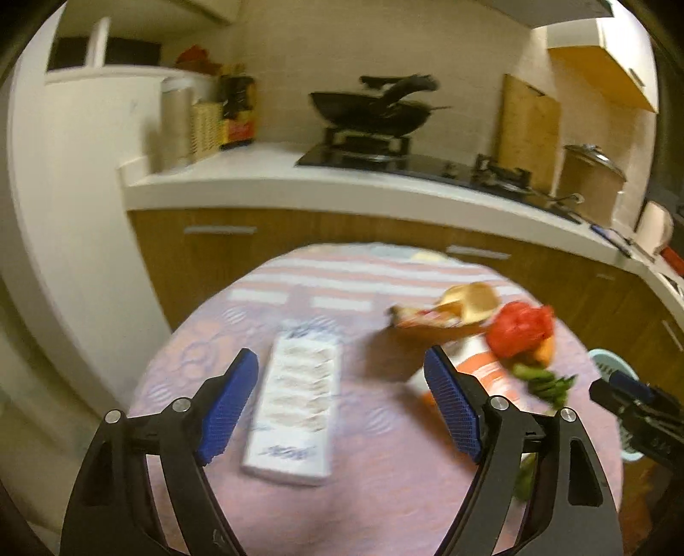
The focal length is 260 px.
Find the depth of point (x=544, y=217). Depth: 41.7 centimetres.
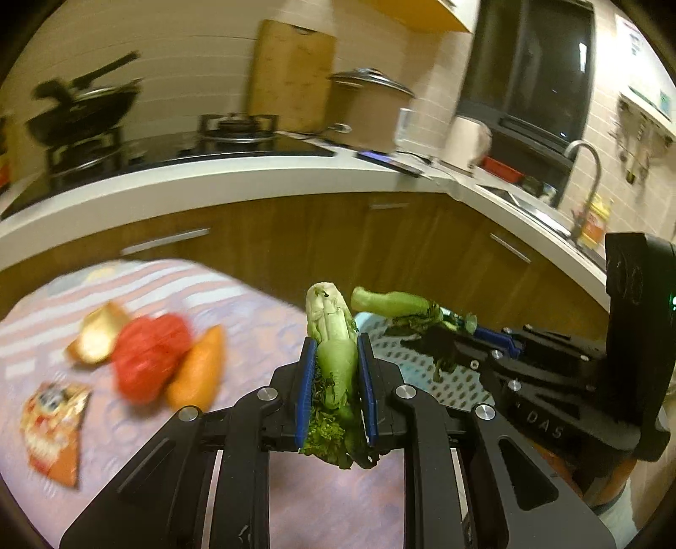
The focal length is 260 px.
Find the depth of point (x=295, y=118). Depth: 81.6 centimetres.
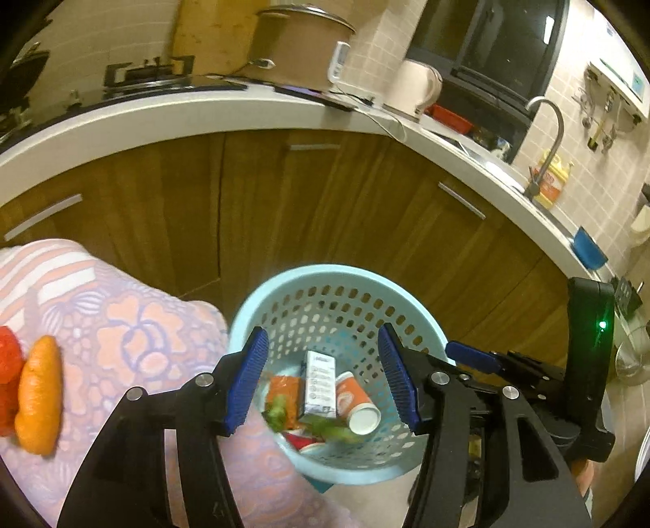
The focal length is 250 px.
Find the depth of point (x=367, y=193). Depth: 71.9 centimetres.
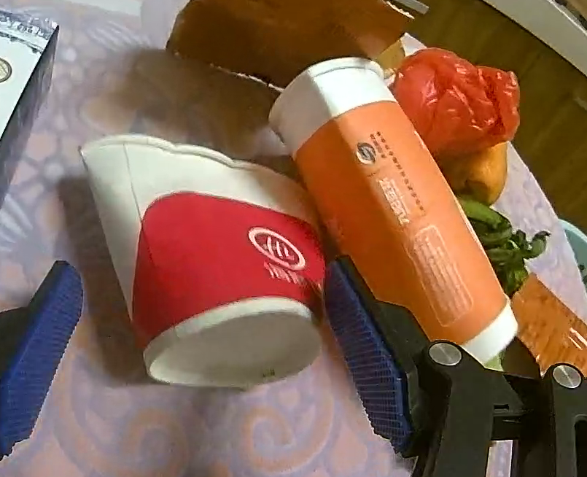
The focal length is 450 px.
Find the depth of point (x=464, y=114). Depth: 20.2 centimetres.
